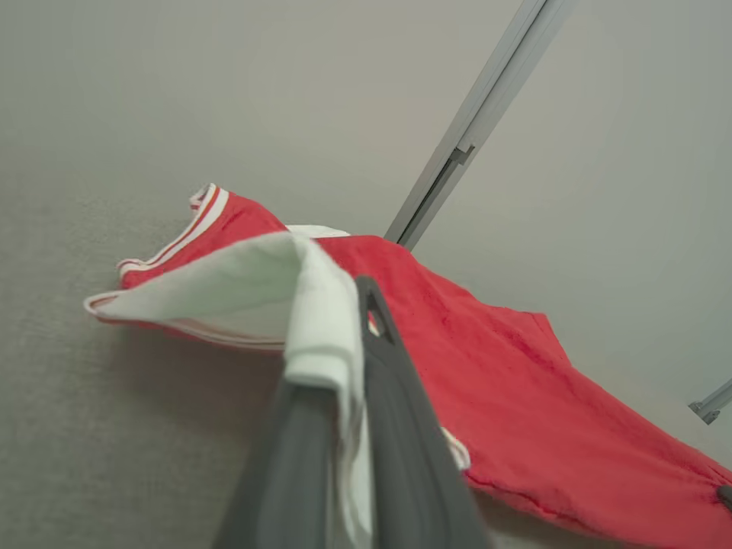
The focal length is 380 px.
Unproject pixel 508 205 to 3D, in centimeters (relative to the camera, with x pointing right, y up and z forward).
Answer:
(26.2, 12.6, 68.6)

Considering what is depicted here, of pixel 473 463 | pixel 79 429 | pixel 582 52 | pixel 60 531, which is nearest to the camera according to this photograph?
pixel 60 531

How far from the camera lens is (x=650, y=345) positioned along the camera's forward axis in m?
0.927

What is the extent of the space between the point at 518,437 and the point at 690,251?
797 millimetres

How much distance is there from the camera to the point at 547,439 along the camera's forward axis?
0.843 ft

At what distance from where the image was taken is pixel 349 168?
0.618 meters

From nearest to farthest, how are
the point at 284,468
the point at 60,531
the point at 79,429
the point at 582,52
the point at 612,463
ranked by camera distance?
the point at 284,468
the point at 60,531
the point at 79,429
the point at 612,463
the point at 582,52

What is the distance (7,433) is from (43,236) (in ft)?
0.442

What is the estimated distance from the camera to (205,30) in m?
0.492

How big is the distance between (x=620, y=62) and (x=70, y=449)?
0.771m

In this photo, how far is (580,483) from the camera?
0.231m

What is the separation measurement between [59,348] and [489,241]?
68.3 cm

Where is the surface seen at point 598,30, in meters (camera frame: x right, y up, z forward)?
(0.346, 0.362, 0.538)

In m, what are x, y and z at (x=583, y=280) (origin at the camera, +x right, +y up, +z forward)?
(0.461, -0.013, 0.796)

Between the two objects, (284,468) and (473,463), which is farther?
(473,463)

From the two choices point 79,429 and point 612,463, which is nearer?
point 79,429

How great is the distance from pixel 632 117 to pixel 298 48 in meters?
0.551

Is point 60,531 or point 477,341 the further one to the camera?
point 477,341

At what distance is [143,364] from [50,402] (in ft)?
0.130

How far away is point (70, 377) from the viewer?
6.33 inches

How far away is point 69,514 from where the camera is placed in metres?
0.125

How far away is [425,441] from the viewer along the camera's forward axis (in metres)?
0.062

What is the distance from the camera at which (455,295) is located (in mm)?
368
